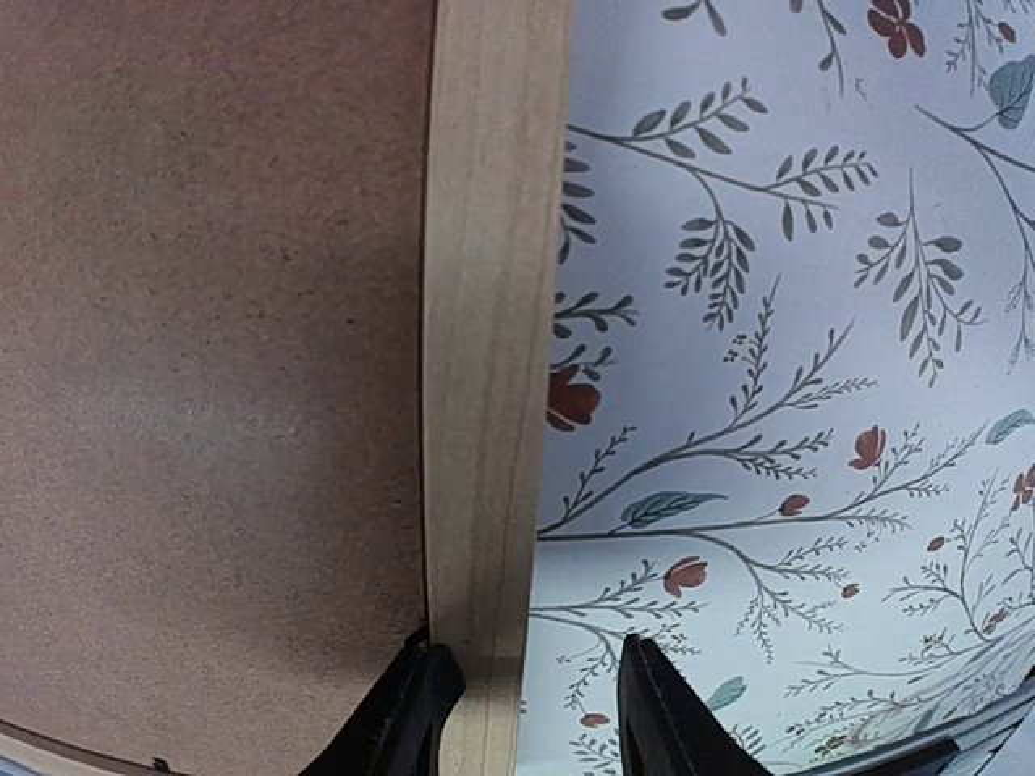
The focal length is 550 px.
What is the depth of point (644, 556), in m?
0.12
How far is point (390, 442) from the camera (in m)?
0.08
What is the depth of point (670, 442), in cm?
11.2
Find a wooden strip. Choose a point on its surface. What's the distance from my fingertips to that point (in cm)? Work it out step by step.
Where the fingertips would meet: pixel (528, 667), depth ≈ 9.3 cm
Wooden strip: pixel (502, 49), depth ≈ 6.3 cm
Ahead = object depth - fingertip depth = 6.3 - 9.3 = -3.0 cm
Right of the fingertips ≈ -0.4 cm
Down from the fingertips ≈ -9.6 cm
Total distance = √(ahead² + right² + down²) = √((-3.0)² + (-0.4)² + (-9.6)²) = 10.1 cm
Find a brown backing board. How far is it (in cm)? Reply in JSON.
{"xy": [214, 160], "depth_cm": 6.8}
